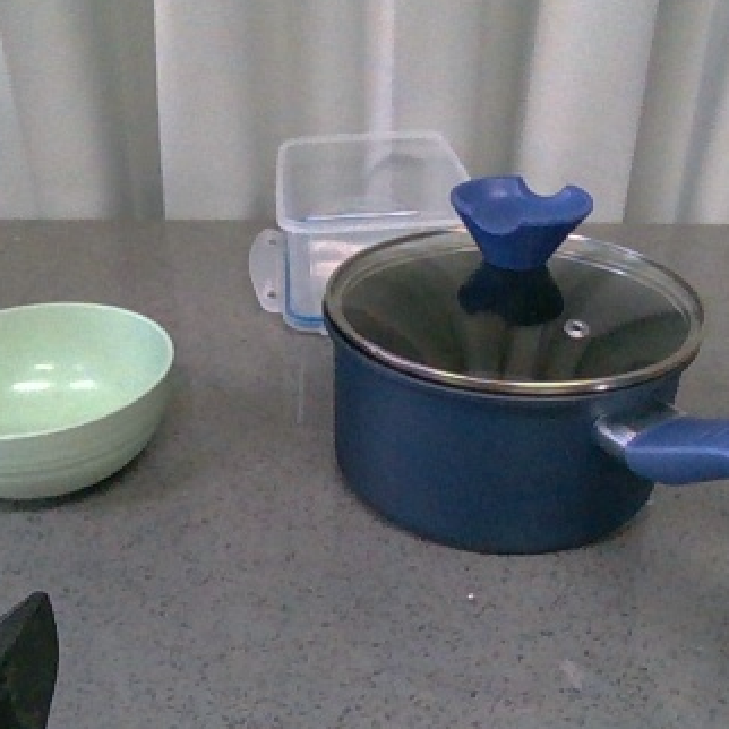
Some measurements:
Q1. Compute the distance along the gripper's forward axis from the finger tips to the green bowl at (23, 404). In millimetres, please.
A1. 346 millimetres

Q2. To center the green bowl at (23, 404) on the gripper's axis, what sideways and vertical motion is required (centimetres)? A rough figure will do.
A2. 18 centimetres to the left / 17 centimetres down

